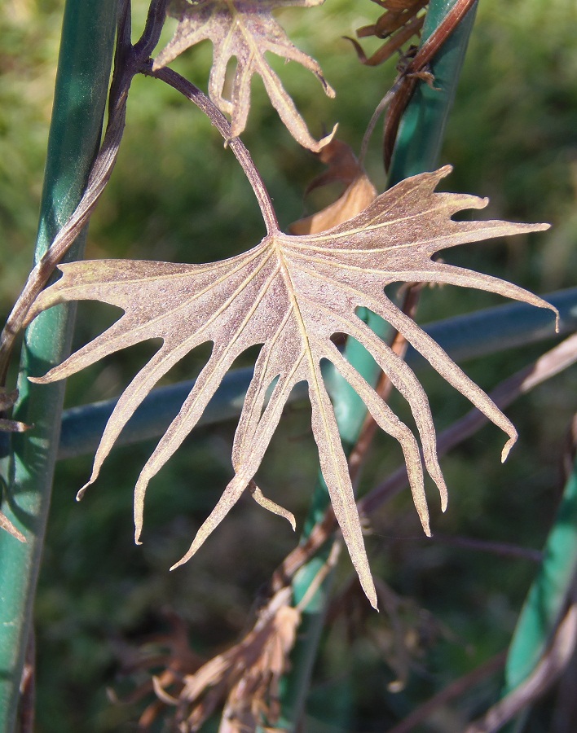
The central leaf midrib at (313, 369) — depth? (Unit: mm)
219 millimeters
